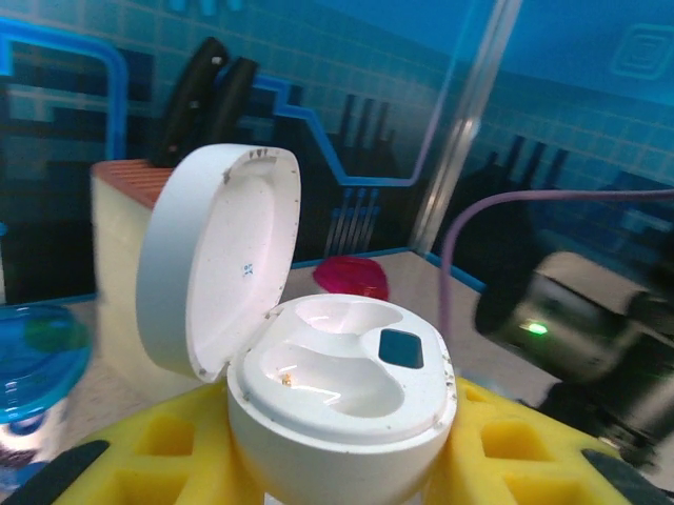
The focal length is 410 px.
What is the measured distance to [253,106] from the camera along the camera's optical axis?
57.4cm

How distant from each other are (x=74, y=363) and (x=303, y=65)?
19.08 inches

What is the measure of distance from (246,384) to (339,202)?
71.8cm

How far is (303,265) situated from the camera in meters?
0.760

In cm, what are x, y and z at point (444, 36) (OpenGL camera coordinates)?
(19.8, 39.5, -74.5)

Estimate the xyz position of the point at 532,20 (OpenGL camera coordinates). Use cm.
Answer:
(36.6, 43.4, -76.0)

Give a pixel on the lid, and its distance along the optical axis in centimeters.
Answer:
[216,258], 8.0 centimeters

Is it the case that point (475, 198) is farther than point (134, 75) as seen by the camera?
Yes

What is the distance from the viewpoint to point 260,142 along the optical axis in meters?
0.606

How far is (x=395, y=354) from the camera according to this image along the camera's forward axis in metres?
0.074

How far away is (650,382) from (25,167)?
0.568m

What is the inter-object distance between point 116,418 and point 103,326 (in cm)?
9.4

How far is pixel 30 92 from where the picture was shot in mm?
409

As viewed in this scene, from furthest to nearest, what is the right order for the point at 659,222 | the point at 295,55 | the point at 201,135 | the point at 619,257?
the point at 619,257 → the point at 659,222 → the point at 295,55 → the point at 201,135

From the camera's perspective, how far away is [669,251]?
9.29 inches

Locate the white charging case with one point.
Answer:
(337, 422)

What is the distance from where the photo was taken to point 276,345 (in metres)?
0.073

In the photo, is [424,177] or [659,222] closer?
[659,222]

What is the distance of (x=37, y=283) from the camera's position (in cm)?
49.3
